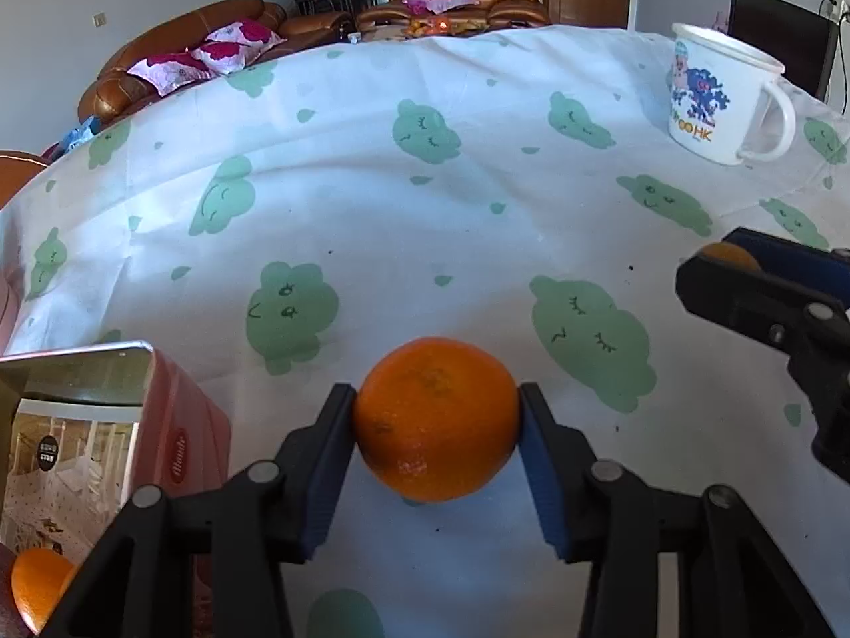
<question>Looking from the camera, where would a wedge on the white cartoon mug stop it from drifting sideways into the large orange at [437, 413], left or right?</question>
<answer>left</answer>
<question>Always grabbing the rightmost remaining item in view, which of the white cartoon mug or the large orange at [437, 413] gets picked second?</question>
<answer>the large orange</answer>
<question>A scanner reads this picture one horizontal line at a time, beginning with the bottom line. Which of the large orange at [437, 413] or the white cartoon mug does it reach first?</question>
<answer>the large orange</answer>
